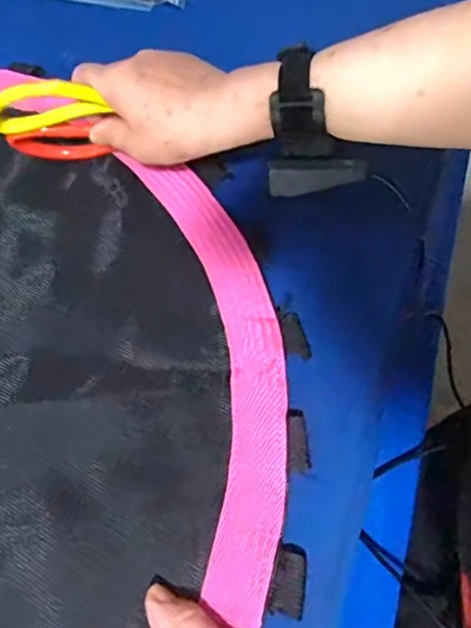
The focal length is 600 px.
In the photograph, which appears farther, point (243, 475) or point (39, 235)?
point (39, 235)

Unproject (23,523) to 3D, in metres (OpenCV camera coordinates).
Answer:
(-0.137, 0.134, 0.399)

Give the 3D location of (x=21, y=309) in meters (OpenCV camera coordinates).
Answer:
(-0.166, -0.004, 0.461)

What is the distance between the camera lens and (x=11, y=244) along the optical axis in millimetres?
485

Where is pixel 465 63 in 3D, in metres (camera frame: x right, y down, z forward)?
(0.125, -0.137, 0.319)

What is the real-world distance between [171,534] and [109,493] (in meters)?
0.048

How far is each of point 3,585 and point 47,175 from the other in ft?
1.026

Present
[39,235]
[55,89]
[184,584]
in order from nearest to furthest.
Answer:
[184,584] → [55,89] → [39,235]

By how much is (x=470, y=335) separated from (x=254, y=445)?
0.917 m

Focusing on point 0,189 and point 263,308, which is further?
point 0,189

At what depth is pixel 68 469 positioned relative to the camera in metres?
0.413

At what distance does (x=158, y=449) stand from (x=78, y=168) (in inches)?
9.85

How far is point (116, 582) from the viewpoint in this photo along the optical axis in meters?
0.386

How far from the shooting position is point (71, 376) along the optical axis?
0.435 meters

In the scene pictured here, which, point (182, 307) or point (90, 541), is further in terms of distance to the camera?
point (182, 307)

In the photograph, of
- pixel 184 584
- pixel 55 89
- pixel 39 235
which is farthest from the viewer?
pixel 39 235

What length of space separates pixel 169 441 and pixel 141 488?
3.5 cm

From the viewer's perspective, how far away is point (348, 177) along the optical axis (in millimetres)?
406

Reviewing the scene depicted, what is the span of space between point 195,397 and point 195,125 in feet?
0.613

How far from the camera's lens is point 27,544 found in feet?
1.293

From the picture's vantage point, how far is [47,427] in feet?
1.382

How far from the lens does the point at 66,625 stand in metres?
0.377

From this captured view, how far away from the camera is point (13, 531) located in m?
0.396
